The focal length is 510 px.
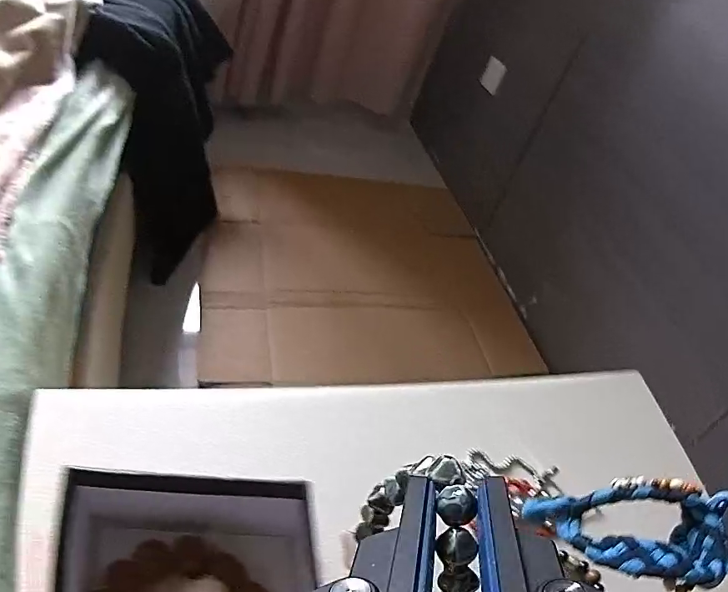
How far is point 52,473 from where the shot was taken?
220 millimetres

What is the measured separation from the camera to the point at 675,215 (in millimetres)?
710

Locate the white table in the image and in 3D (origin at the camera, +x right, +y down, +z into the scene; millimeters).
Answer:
(249,431), at (-64, 72, 271)

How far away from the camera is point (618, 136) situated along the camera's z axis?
836mm

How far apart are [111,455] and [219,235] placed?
0.895 m

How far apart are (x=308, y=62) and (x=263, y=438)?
1437mm

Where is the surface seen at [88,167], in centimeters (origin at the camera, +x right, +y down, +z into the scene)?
(-28.8, -13.8, 46.7)

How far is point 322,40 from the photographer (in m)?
1.417

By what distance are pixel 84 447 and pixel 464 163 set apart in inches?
51.36

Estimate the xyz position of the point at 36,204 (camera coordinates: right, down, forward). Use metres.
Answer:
(-0.286, -0.086, 0.374)

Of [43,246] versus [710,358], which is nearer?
[43,246]

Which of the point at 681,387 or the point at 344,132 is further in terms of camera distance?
the point at 344,132

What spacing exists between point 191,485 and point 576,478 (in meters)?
0.235

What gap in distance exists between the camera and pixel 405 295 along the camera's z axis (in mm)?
1076

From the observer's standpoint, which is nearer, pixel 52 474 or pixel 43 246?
pixel 52 474

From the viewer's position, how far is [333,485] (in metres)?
0.259

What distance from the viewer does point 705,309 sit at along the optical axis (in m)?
0.648

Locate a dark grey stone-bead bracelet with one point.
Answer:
(458, 543)

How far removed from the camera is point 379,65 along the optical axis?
4.950ft
